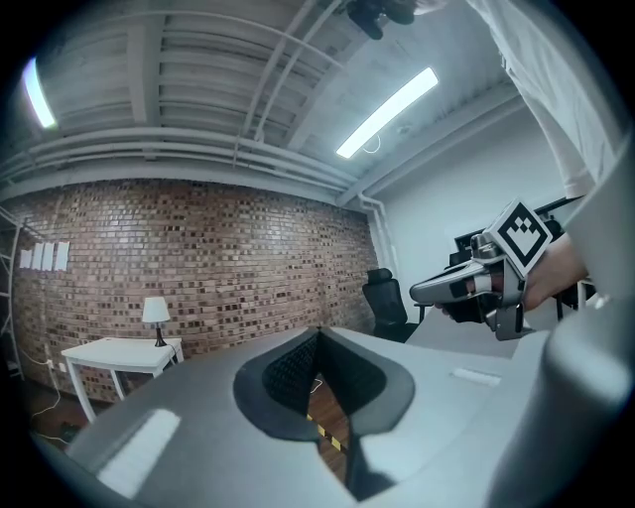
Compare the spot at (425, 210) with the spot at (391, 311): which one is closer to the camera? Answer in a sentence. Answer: Of the spot at (425, 210) and the spot at (391, 311), the camera is closer to the spot at (391, 311).
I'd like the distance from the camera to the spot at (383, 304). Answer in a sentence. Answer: The z-distance from the camera to the spot at (383, 304) is 1.6 meters.
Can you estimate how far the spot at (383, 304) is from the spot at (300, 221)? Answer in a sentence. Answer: The straight-line distance between the spot at (300, 221) and the spot at (383, 304) is 1.5 meters.
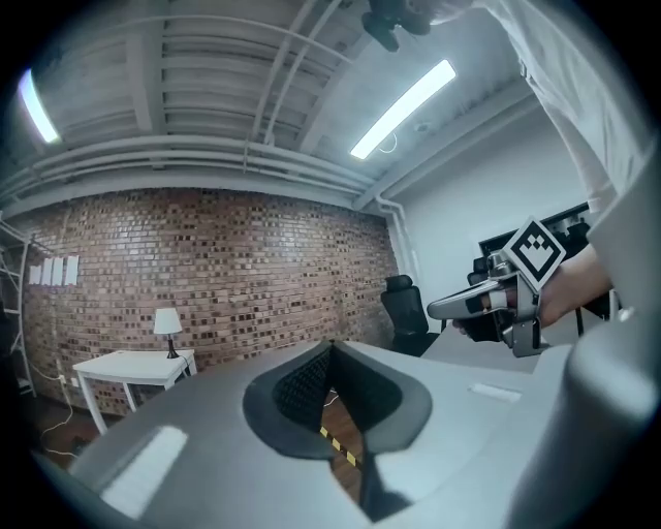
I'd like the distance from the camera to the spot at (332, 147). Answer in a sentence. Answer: The z-distance from the camera to the spot at (332, 147) is 1.8 meters.
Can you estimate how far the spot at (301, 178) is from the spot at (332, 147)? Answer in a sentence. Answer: The straight-line distance between the spot at (332, 147) and the spot at (301, 178) is 0.7 meters.
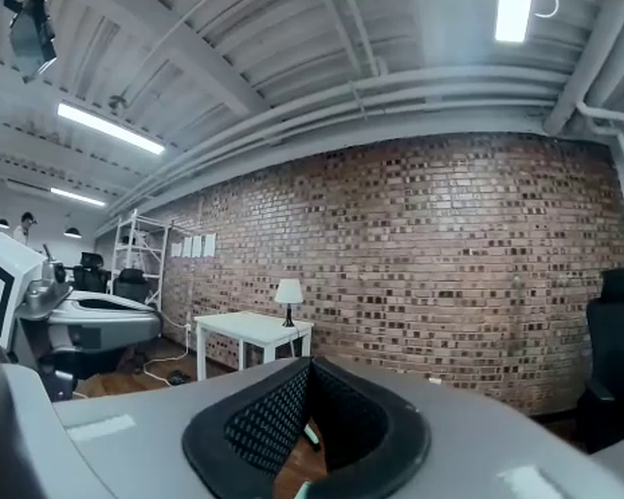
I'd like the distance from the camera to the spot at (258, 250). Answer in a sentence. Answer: The z-distance from the camera to the spot at (258, 250) is 2.1 meters.
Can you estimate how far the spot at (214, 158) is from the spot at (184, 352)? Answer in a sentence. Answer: The straight-line distance between the spot at (184, 352) and the spot at (214, 158) is 2.6 meters.
